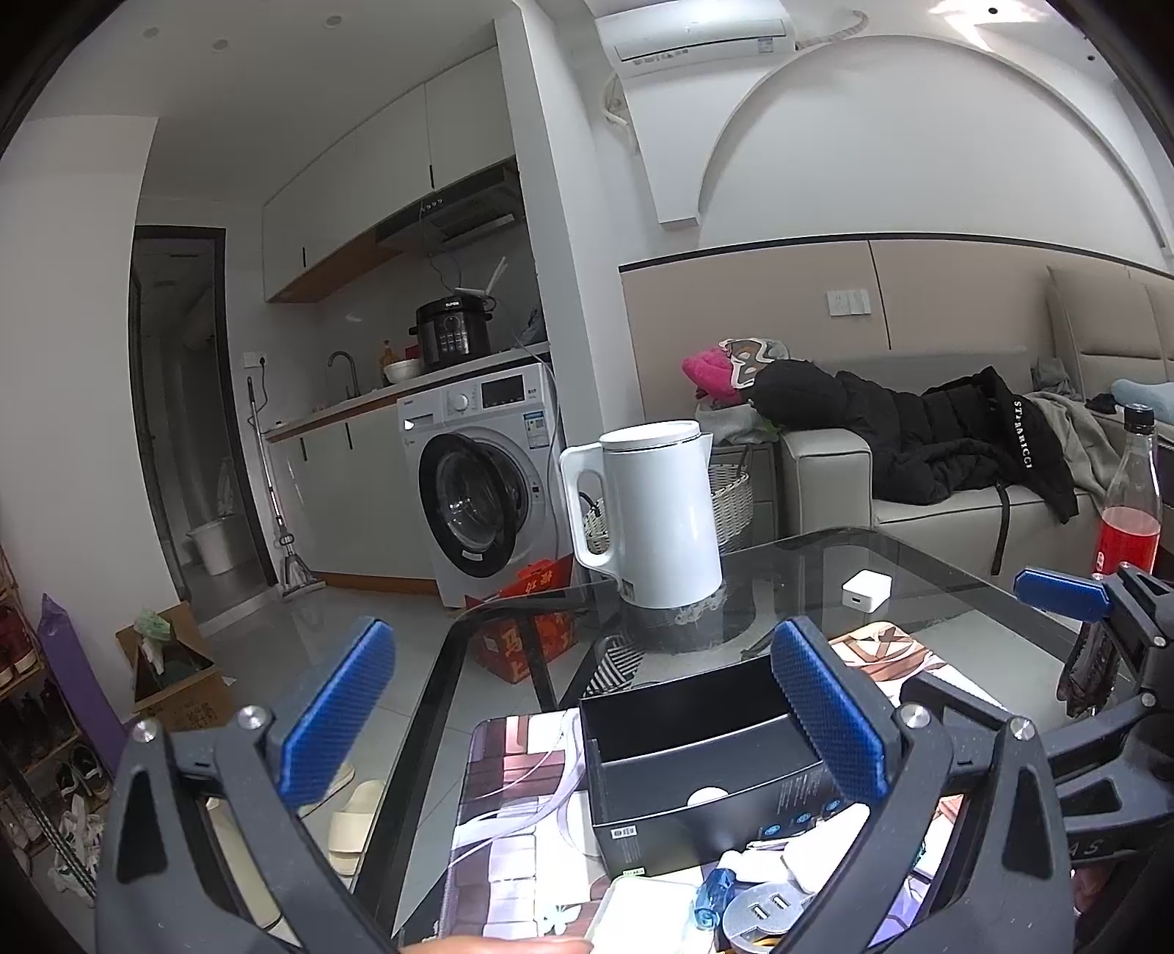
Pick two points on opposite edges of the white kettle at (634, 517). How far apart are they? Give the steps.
Physical size ≈ 18.5 cm
Endpoints: (570, 522), (713, 511)
Apparent size = √((713 - 570)² + (522 - 511)²) = 143 px
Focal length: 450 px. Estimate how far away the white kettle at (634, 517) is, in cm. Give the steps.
Distance from the camera = focal length · physical size / apparent size = 450 · 18.5 / 143 = 58.2 cm
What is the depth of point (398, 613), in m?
1.709
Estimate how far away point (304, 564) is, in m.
2.139
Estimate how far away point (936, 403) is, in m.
1.019
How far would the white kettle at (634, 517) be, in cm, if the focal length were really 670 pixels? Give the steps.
Distance from the camera = focal length · physical size / apparent size = 670 · 18.5 / 143 = 86.7 cm
